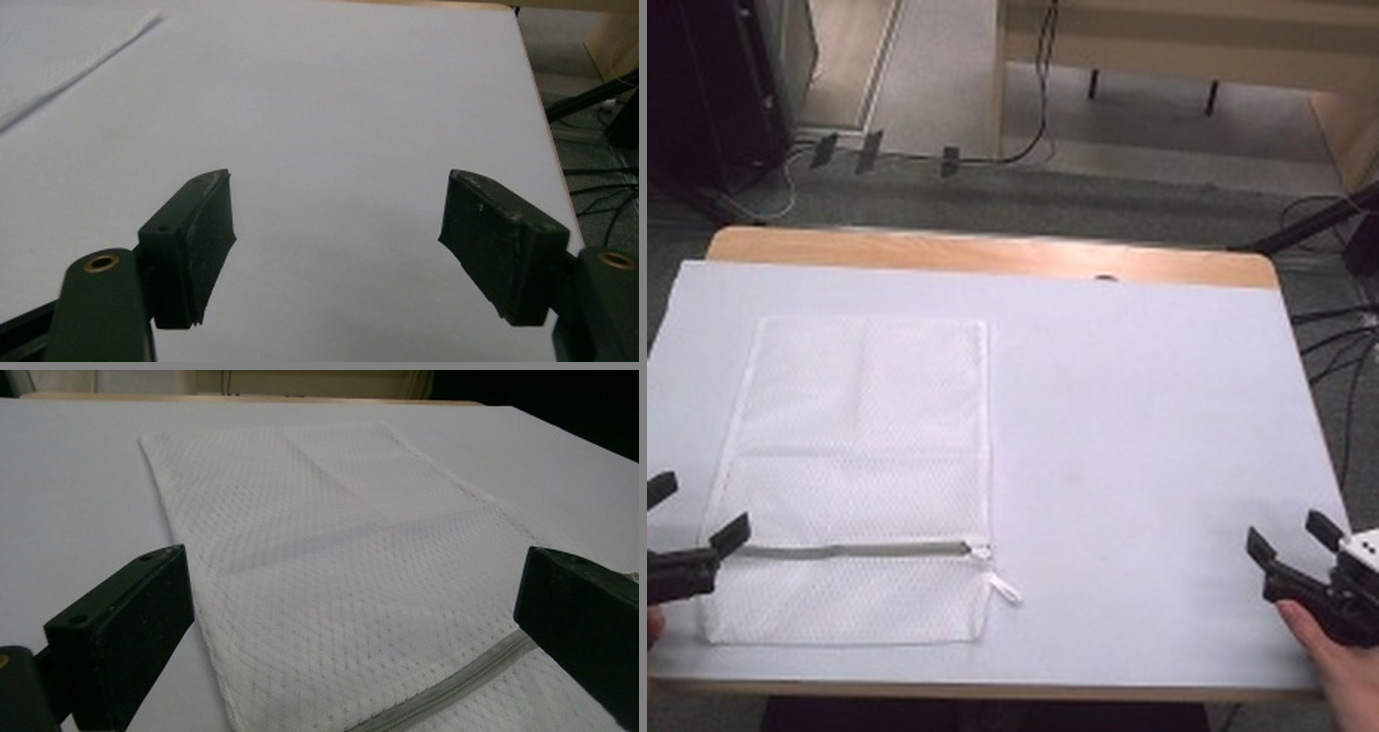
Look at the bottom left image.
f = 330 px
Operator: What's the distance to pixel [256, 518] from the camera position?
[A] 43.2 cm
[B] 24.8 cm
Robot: [B] 24.8 cm
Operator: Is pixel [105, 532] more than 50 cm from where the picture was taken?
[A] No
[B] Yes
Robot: [A] No
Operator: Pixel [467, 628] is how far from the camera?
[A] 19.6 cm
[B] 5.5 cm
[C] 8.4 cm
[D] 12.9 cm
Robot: [A] 19.6 cm
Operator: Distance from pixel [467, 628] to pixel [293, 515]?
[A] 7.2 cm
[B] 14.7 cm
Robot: [B] 14.7 cm
